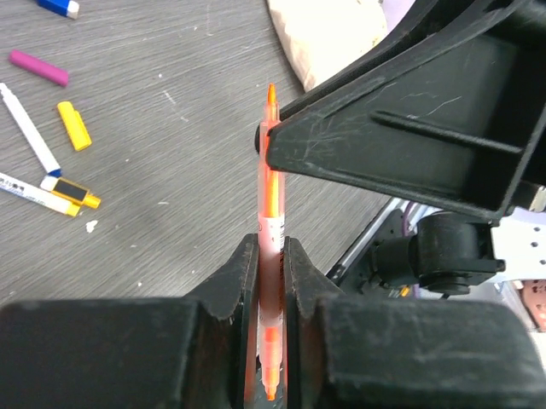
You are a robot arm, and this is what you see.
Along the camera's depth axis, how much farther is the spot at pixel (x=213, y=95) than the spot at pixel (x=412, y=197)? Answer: ~26.9 centimeters
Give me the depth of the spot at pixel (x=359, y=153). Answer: ~10.8 centimeters
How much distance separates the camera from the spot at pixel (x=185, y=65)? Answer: ~36.7 centimeters
